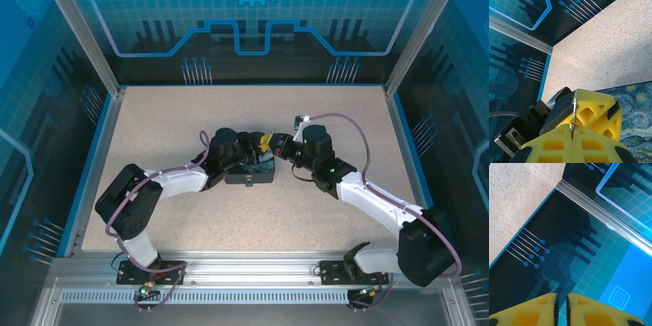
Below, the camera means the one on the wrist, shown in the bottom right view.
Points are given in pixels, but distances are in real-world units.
Distance, pixel (548, 187) to pixel (524, 197)? Reply in plain English.
My estimate is 170 mm.

Distance, pixel (550, 197) to pixel (550, 289)? Reply in plain English.
My estimate is 390 mm.

Distance, pixel (490, 244) to pixel (589, 301)? Reply in plain English.
My estimate is 422 mm.

